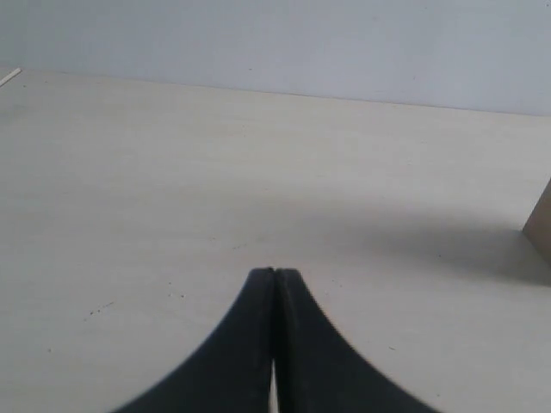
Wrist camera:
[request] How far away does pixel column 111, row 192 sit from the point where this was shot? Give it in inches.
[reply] 16.7 in.
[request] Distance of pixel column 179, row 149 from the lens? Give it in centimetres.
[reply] 50.3 cm.
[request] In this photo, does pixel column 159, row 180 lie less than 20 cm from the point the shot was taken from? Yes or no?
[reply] No.
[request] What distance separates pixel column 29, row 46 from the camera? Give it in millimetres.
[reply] 614 mm.
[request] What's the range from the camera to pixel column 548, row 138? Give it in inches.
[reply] 24.3 in.
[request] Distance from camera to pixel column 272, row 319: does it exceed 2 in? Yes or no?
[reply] Yes.
